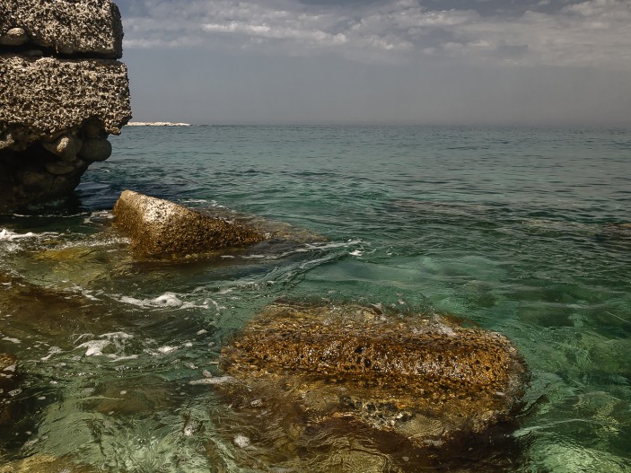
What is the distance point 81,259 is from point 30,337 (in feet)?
8.05

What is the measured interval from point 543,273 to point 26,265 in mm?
7349

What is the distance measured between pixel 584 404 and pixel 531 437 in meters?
0.77

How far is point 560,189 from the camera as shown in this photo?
15.2 meters

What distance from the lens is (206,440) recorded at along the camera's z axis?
11.5 feet

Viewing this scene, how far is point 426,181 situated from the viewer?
1728 cm

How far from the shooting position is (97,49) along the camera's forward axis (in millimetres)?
9580

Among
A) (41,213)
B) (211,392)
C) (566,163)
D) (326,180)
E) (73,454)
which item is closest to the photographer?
(73,454)

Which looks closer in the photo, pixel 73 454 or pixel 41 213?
pixel 73 454

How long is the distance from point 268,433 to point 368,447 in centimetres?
69

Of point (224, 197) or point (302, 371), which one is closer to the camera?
point (302, 371)

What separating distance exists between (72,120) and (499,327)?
26.7ft

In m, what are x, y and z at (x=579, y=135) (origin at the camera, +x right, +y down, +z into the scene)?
(30.31, -11.63, 58.38)

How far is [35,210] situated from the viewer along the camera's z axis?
1004 centimetres

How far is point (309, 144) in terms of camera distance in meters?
41.8

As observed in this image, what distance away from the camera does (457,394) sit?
13.1 feet

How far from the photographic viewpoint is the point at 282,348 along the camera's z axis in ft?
14.9

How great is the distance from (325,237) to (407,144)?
3548 cm

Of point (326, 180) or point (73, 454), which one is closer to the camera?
point (73, 454)

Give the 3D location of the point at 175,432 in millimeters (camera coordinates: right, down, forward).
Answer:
(-996, 1384, 3598)

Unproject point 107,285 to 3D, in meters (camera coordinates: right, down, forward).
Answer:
(-2.63, 0.62, 6.28)

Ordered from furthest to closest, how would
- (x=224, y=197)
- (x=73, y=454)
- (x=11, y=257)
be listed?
(x=224, y=197) > (x=11, y=257) > (x=73, y=454)

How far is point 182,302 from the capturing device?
233 inches
